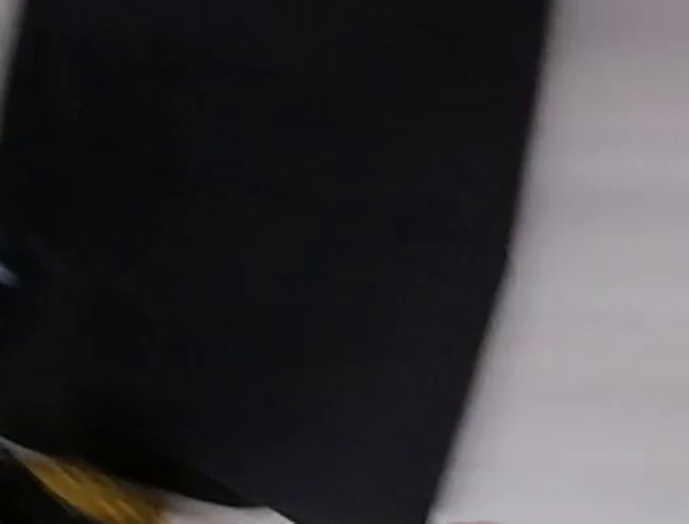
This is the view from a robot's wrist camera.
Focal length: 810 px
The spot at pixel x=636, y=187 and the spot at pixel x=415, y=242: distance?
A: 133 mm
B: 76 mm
B

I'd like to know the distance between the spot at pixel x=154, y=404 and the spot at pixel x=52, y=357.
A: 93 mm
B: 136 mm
A

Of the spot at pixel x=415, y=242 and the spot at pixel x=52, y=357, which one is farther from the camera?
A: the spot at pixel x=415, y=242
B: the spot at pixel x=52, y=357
A

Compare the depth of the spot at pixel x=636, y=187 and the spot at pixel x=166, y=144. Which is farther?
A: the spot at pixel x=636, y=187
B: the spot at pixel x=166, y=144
B

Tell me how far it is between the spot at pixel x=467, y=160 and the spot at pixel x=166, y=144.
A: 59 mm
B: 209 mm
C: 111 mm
C

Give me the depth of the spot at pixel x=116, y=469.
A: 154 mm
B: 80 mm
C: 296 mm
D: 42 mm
C

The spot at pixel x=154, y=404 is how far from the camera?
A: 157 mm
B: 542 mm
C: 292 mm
C

